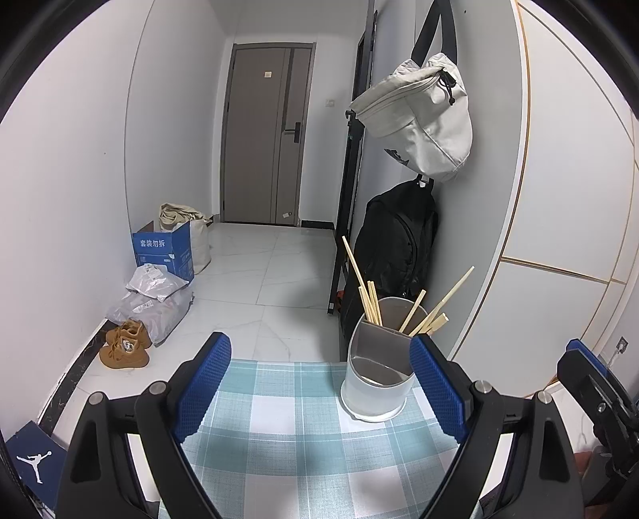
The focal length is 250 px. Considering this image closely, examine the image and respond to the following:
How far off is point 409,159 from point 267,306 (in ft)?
3.494

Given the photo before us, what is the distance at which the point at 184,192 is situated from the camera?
1681 millimetres

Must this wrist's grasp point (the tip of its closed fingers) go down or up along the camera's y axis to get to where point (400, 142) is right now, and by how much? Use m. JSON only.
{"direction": "up", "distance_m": 0.264}

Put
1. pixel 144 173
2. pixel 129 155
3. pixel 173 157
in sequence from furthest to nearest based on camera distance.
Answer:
1. pixel 173 157
2. pixel 144 173
3. pixel 129 155

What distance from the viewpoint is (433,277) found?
0.535 meters

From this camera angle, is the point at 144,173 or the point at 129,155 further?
the point at 144,173

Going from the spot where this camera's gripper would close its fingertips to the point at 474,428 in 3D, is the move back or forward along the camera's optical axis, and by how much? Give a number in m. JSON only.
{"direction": "back", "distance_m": 0.081}

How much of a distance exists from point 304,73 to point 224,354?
2.608m

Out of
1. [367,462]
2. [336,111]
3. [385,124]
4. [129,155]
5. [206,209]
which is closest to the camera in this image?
[367,462]

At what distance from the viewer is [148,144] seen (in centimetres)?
105.0

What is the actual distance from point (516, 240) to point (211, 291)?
1.421m

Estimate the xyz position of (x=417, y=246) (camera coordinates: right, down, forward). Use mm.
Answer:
(201, -55, 473)

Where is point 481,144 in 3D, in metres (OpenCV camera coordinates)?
(0.304, -0.241, 0.340)

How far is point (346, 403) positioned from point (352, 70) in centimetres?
264.9

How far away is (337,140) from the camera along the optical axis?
7.055ft

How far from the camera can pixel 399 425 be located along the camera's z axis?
1.094 ft

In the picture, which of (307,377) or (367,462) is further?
(307,377)

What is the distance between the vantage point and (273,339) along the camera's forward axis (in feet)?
3.504

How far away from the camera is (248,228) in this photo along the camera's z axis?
237.6cm

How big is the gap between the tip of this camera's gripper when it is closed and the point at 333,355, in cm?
94.5

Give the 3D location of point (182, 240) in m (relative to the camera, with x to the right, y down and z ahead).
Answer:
(-0.762, -0.178, 1.213)

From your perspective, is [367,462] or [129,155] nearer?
[367,462]

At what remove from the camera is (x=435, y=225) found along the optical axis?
503mm

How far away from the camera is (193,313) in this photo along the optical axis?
1.142 metres

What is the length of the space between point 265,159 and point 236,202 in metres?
0.548

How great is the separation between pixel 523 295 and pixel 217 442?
0.620 metres

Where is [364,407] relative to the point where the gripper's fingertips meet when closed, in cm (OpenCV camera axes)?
(6.9, 17.0, 19.9)
